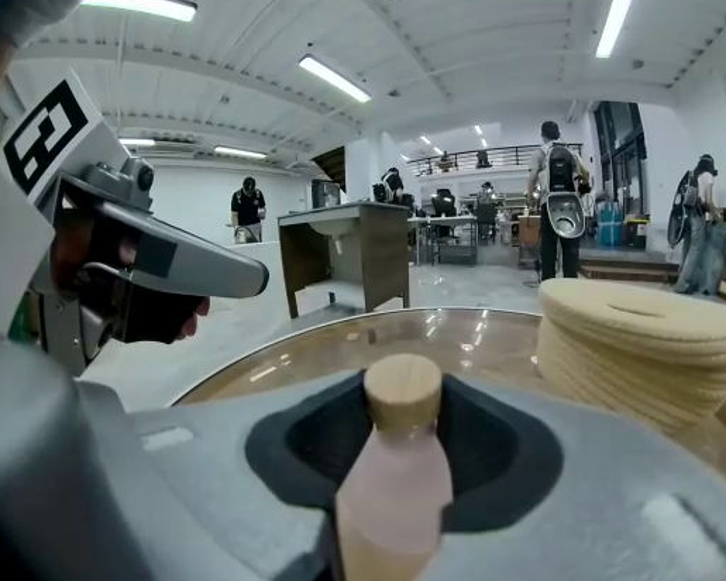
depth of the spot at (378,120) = 3.5 m
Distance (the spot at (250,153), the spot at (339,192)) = 2.6 m
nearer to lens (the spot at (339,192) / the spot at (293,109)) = the spot at (293,109)
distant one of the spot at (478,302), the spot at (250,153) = the spot at (250,153)
